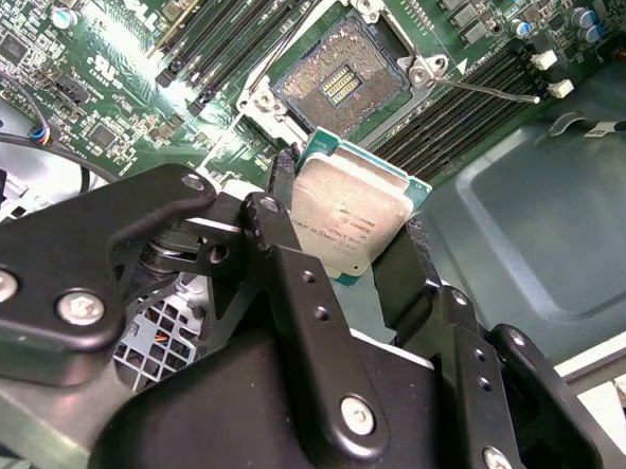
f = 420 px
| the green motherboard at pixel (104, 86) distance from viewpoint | 228 mm |
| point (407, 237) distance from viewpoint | 145 mm |
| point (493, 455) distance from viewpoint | 69 mm |
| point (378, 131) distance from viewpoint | 245 mm |
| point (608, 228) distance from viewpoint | 174 mm |
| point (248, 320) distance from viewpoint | 95 mm |
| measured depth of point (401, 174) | 145 mm |
